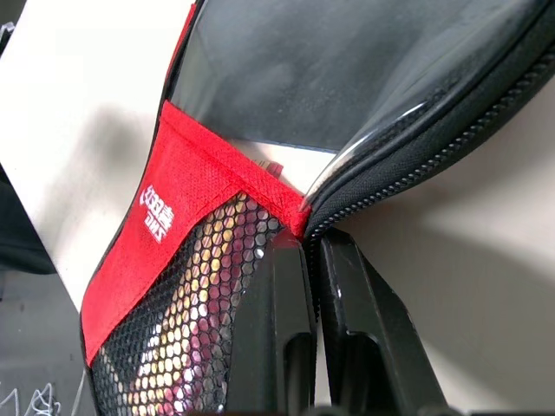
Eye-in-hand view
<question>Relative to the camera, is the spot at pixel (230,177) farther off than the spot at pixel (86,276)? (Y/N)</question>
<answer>N</answer>
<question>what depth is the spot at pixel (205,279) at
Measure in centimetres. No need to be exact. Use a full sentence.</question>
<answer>In camera coordinates, the spot at pixel (205,279) has a depth of 11 centimetres.</answer>
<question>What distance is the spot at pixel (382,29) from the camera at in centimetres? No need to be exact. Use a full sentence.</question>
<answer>The camera is separated from the spot at pixel (382,29) by 10 centimetres.</answer>
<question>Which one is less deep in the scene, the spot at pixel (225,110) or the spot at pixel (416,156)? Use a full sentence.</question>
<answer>Between the spot at pixel (225,110) and the spot at pixel (416,156), the one closer to the camera is the spot at pixel (416,156).</answer>
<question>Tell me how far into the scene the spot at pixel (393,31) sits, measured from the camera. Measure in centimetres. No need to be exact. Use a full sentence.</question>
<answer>The spot at pixel (393,31) is at a depth of 9 centimetres.</answer>
